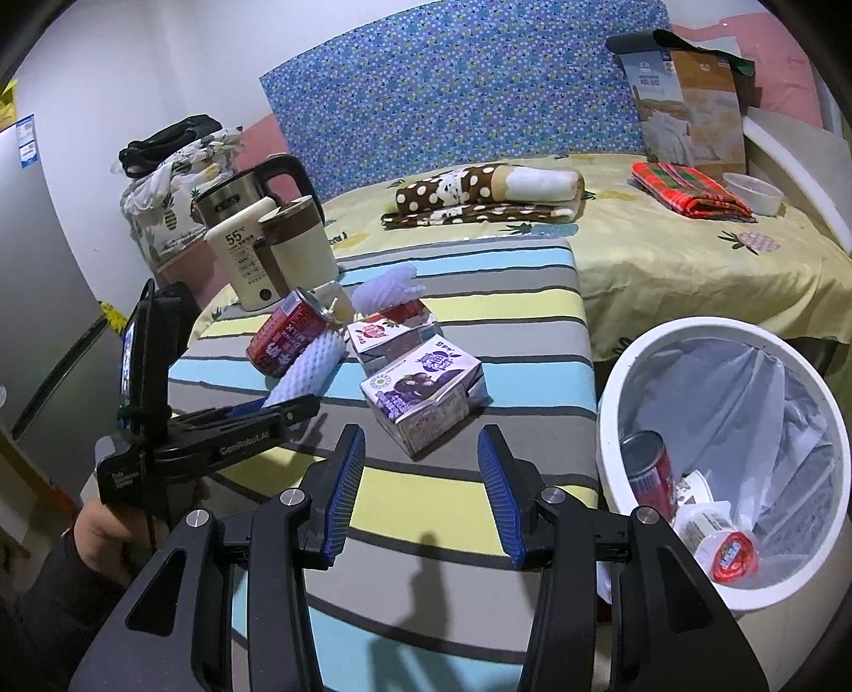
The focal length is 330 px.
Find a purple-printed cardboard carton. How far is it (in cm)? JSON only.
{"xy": [430, 387], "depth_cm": 20.6}
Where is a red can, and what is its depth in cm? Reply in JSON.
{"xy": [300, 318], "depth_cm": 29.2}
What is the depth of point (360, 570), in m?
0.16
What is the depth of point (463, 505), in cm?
17.4
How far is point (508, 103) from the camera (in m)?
1.03
